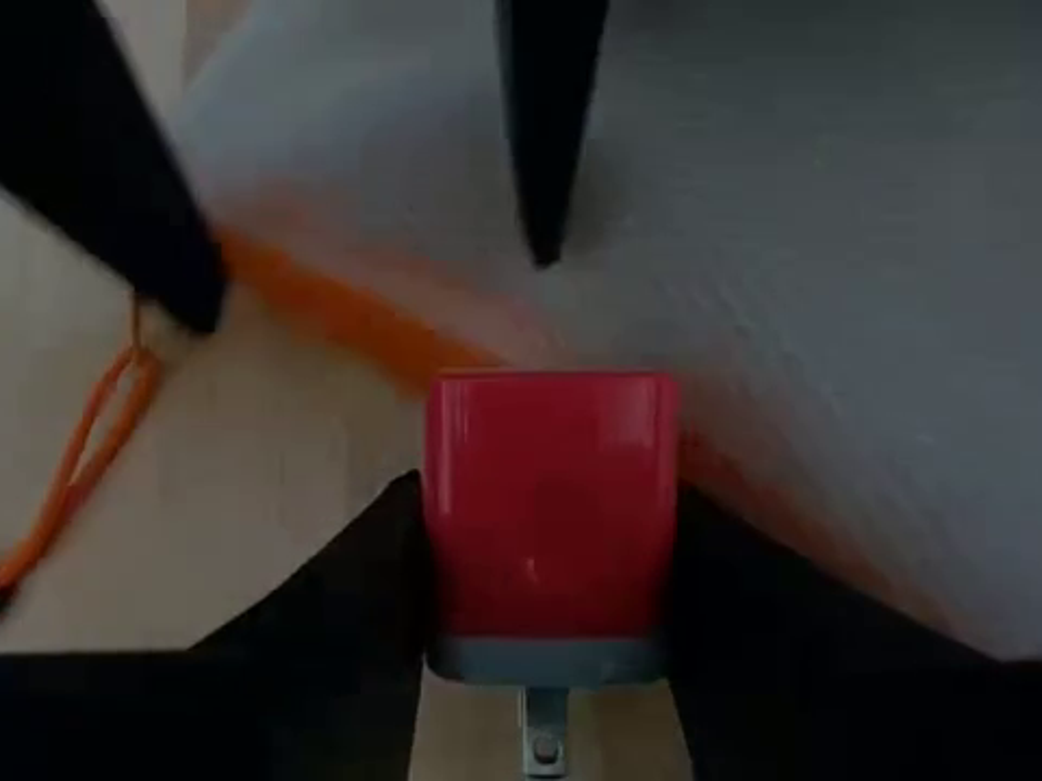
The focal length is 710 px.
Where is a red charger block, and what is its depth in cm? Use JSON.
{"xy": [552, 500], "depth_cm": 8.8}
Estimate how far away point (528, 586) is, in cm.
8.9
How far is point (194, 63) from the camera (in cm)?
16.9
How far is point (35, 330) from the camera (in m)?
0.165
